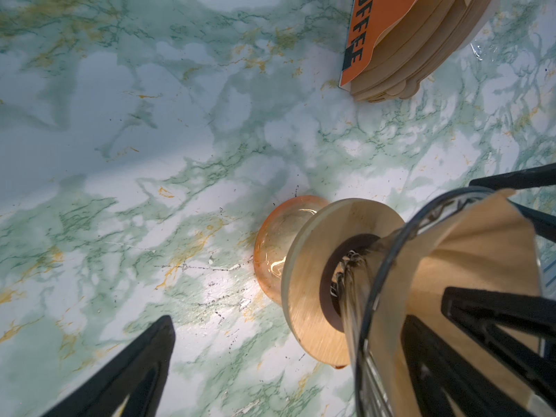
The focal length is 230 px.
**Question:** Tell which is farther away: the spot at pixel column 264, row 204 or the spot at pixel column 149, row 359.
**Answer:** The spot at pixel column 264, row 204, I'd say.

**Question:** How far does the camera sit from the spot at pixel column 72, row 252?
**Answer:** Around 183 mm.

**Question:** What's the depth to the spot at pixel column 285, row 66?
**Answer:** That's 213 mm.

